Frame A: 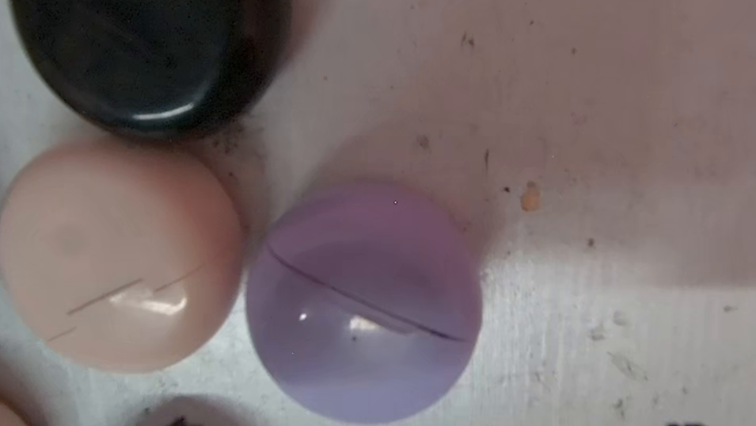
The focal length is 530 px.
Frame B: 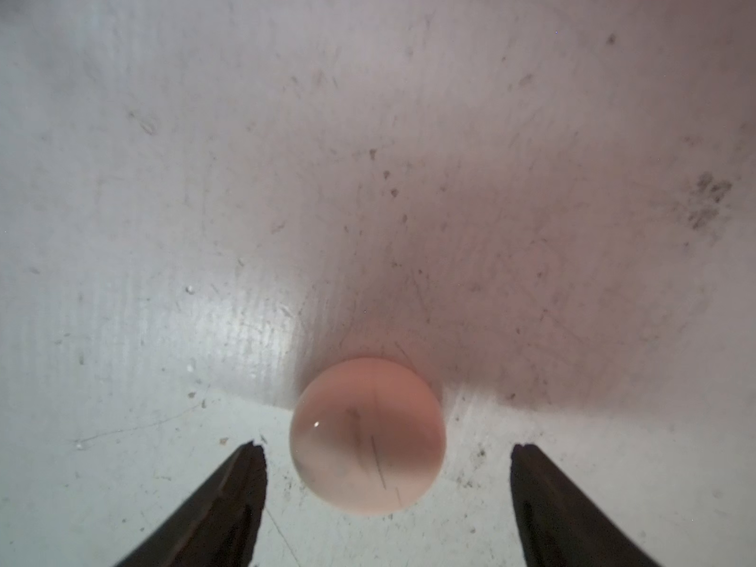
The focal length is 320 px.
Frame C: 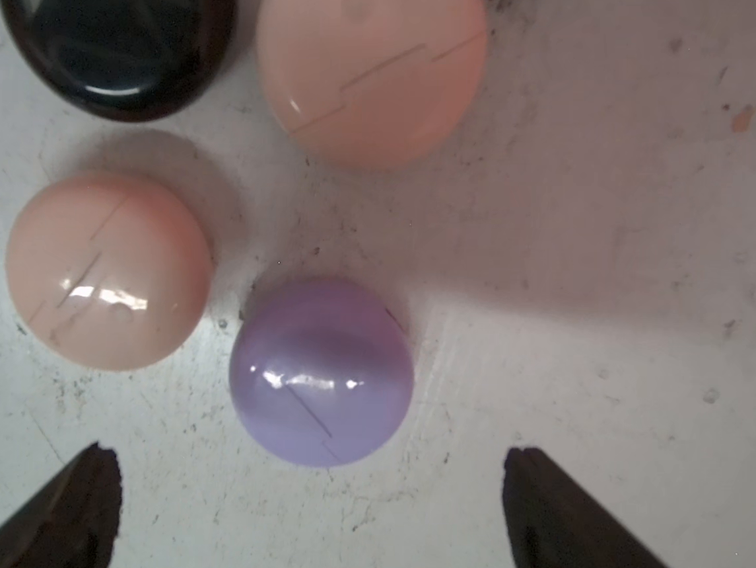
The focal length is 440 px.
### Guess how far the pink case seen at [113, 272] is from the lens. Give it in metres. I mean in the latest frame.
approximately 0.105 meters

